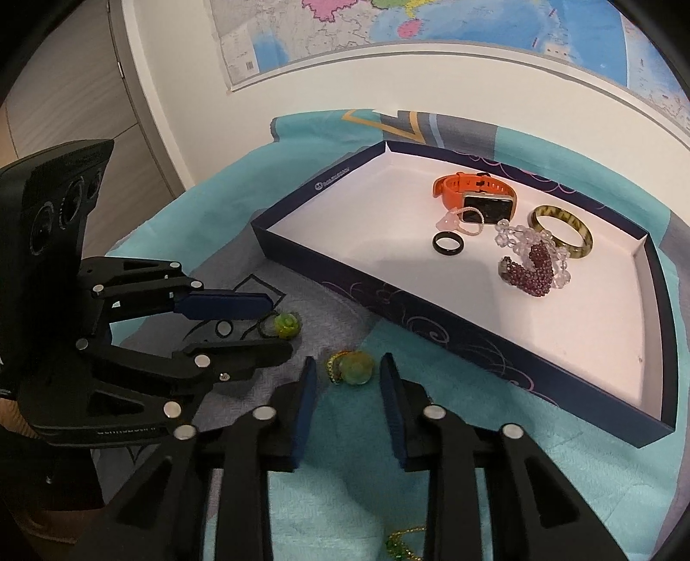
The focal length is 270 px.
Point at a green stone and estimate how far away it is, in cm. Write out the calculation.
Pixel: (355, 367)
Edges: (338, 367), (374, 367)
Span in the image = 374 - 338 = 36 px
Physical span ≈ 1.7 cm
Depth = focal length × physical span / span in the image = 270 × 1.7 / 36 = 12.8 cm
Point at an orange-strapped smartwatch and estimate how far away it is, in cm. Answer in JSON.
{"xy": [475, 184], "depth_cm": 20.6}
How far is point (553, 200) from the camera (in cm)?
17.2
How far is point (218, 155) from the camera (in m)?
0.75
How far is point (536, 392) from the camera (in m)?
0.10
